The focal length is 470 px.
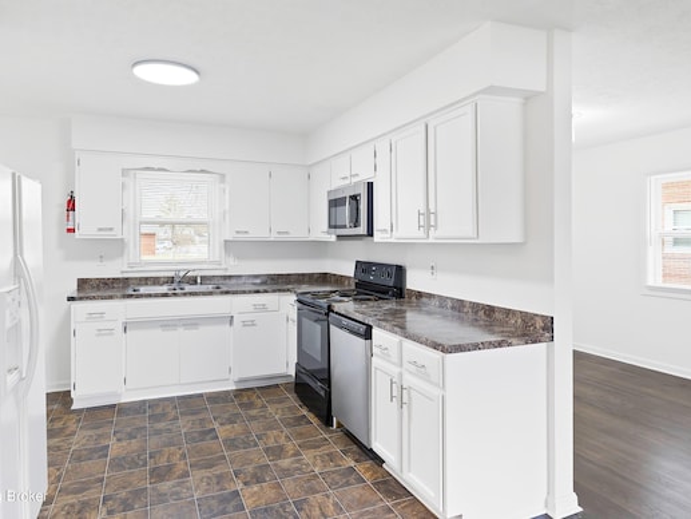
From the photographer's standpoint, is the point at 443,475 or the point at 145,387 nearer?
the point at 443,475

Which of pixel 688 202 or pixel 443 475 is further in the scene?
pixel 688 202

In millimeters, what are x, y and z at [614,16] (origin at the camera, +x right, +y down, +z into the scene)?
(1292, -1168, 2279)

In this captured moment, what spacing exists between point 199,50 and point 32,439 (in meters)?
2.17

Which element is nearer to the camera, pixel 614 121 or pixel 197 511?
pixel 197 511

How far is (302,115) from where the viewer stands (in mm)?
4117

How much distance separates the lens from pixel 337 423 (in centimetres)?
340

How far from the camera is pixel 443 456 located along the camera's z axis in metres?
2.18

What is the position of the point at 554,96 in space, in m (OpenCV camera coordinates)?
(1.07, -0.84, 2.43)

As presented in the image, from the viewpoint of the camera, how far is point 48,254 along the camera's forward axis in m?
4.22

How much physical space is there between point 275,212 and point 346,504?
304 centimetres

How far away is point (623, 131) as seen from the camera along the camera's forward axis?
15.3ft

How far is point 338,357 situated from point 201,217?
7.49 ft

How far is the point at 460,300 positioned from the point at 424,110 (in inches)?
48.8

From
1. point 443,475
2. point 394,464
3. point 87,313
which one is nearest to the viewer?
point 443,475

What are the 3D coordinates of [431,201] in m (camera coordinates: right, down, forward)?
(0.52, -0.35, 2.88)

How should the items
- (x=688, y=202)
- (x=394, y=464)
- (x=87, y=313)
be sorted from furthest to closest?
(x=688, y=202)
(x=87, y=313)
(x=394, y=464)

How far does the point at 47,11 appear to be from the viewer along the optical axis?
2.22 m

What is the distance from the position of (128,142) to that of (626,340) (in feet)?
17.9

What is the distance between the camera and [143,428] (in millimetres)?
3391

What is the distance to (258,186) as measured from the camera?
474 centimetres

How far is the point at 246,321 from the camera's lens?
4288 mm

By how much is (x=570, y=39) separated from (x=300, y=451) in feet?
9.34
